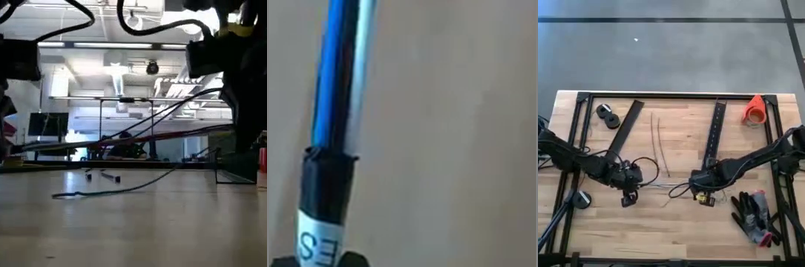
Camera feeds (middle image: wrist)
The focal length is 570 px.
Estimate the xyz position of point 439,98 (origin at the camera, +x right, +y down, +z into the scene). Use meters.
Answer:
(0.008, -0.009, 0.153)

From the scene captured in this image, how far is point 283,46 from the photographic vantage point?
0.14 meters

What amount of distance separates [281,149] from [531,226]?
0.222 ft

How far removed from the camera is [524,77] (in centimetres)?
16.2

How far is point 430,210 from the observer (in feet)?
0.48

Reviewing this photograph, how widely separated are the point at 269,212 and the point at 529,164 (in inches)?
2.73

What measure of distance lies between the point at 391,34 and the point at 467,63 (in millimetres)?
21

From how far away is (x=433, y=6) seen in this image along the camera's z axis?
0.16 m

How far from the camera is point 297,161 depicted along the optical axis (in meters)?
0.14

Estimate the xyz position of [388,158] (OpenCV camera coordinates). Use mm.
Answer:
(-4, 6, 146)

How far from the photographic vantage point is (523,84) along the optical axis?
16.2 centimetres

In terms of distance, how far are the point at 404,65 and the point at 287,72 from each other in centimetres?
3.0

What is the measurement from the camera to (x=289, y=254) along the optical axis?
0.437ft

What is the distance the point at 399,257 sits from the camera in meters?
0.14

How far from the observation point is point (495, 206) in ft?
0.51

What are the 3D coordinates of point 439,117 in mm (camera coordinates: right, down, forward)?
(8, -4, 152)
